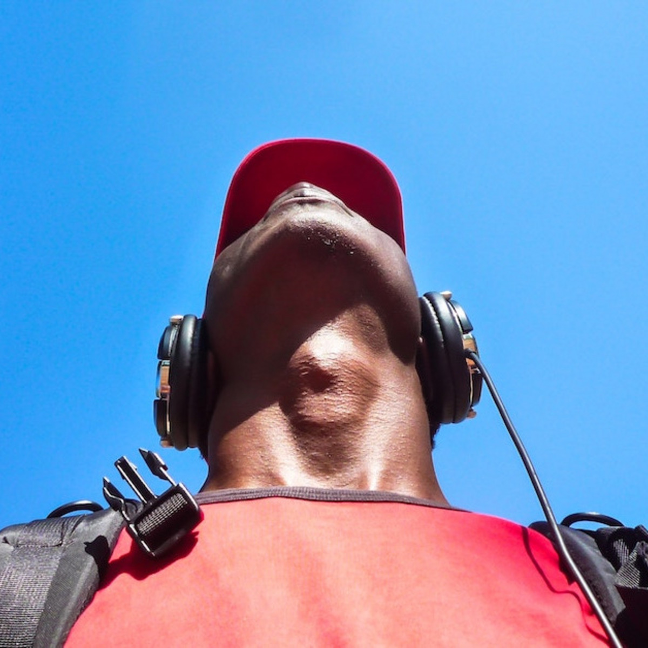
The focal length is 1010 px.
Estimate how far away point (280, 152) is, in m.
0.843
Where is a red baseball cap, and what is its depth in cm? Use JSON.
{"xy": [315, 170], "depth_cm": 85.5}
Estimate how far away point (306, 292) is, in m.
0.690
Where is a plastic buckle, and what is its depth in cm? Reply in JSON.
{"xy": [155, 508], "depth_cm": 52.0}
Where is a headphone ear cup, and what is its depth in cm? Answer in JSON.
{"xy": [180, 382], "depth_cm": 67.2}
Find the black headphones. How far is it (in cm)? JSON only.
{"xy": [433, 369], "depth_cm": 69.6}
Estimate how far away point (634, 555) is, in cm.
52.5
